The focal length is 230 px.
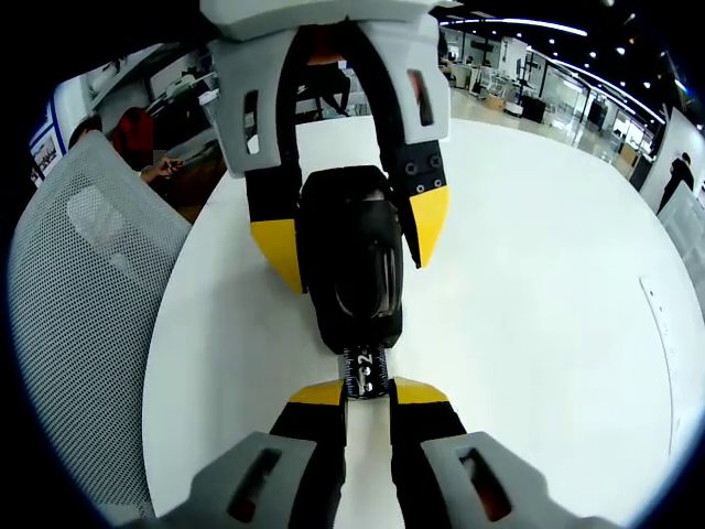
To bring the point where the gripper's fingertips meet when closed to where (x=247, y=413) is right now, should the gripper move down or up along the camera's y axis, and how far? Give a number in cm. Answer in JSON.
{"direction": "down", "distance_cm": 2.7}

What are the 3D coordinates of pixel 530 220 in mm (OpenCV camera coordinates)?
(187, -55, 204)

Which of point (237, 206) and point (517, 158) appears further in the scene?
point (517, 158)

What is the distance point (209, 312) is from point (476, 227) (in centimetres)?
24.2

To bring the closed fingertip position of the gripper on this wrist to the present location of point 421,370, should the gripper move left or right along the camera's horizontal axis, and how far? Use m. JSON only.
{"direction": "right", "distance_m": 0.032}

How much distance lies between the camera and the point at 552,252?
0.18 m

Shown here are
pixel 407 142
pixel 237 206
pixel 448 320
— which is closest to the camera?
pixel 407 142

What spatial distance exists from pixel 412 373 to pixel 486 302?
76 mm

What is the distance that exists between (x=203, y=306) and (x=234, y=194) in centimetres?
15.6

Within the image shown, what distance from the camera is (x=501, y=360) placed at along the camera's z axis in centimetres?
12.6

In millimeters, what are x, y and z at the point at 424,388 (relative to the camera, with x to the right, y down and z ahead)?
(28, 52, 91)

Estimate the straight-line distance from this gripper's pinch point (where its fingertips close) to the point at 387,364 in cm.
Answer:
1.4

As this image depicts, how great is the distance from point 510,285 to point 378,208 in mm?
135

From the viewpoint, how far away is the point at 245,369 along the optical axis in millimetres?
129

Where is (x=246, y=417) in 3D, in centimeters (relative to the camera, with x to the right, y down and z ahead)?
(-7.1, 9.0, 11.1)

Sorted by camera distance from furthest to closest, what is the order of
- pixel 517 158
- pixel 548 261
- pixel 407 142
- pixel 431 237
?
pixel 517 158 → pixel 548 261 → pixel 431 237 → pixel 407 142

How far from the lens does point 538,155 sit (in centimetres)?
32.0

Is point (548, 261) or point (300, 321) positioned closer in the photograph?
point (300, 321)

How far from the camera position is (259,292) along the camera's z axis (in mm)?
164

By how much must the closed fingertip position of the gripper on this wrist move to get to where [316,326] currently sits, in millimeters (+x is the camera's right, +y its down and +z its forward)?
(-33, -25, 22)

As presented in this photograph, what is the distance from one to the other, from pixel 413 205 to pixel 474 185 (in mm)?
183

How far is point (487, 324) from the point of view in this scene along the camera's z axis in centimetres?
14.2

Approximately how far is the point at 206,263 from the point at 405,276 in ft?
0.58

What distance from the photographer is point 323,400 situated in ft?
0.27

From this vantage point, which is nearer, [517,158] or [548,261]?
[548,261]

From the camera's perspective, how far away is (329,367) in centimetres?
13.1

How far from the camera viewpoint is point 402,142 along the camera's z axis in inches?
3.56
